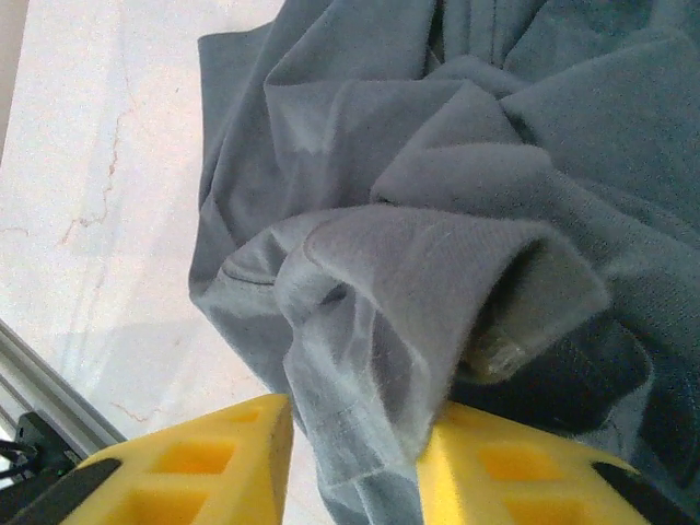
From the camera's point of view, is pixel (x=288, y=47) or the t-shirt @ (x=438, y=164) farther away?

My answer is pixel (x=288, y=47).

Give me the depth of pixel (x=257, y=342).

That's 25.2 cm.

Please tell me the depth of pixel (x=19, y=283) as seen from the camera.

42.3 cm, roughly.

Is pixel (x=88, y=398) more remote from the camera than pixel (x=123, y=461)? Return a boolean.

true

Find the real distance, not the image one, between pixel (x=257, y=342) and pixel (x=226, y=469).

My estimate is 19.3 cm.

the camera and pixel (x=125, y=397) less than 10 cm apart? Return a boolean.

false

